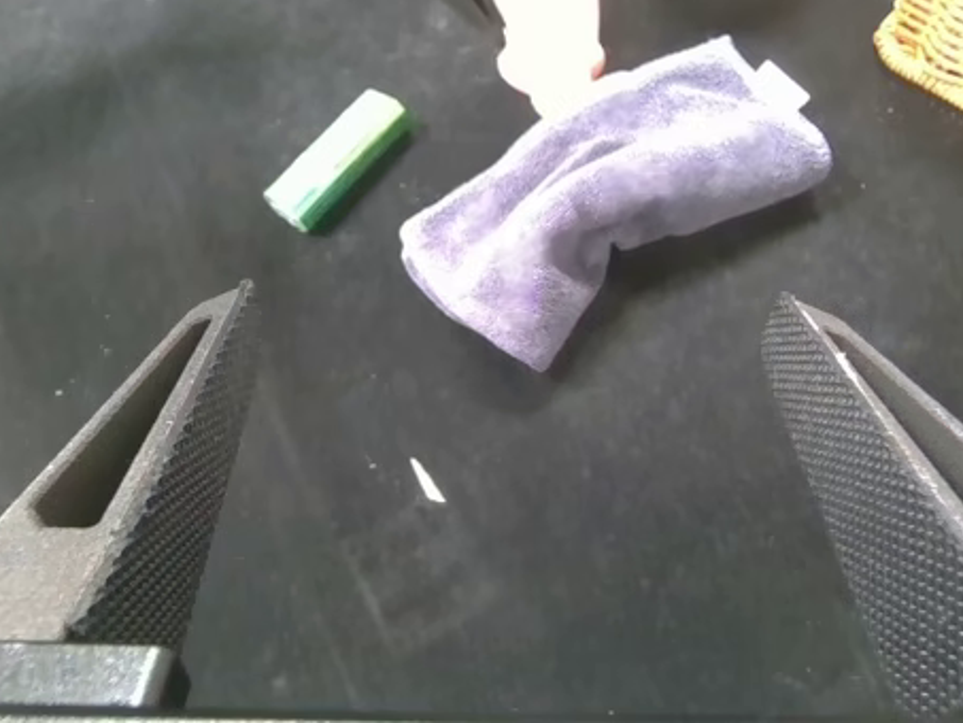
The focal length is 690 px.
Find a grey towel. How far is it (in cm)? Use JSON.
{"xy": [681, 152], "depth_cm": 27.0}
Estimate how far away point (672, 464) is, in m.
0.256
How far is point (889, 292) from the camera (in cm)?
26.4
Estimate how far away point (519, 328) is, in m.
0.266
